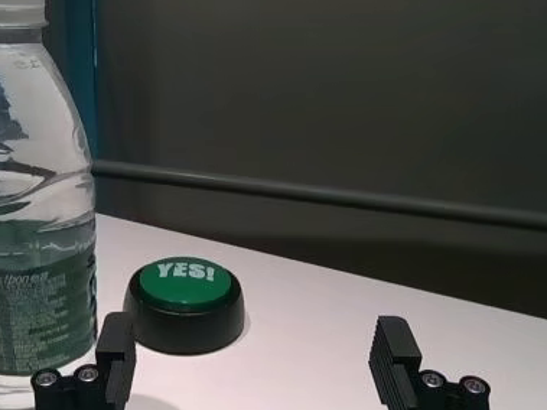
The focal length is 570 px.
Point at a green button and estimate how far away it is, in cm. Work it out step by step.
Position in the image: (186, 283)
Opposite edges: (140, 284), (230, 284)
Span in the image = 230 - 140 = 90 px
True span ≈ 6.2 cm
Distance from the camera = focal length × true span / span in the image = 570 × 6.2 / 90 = 39.3 cm
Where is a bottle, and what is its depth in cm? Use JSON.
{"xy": [13, 163], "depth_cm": 21.6}
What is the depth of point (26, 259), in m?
0.231
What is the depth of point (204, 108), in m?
0.916
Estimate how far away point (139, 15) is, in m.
0.881
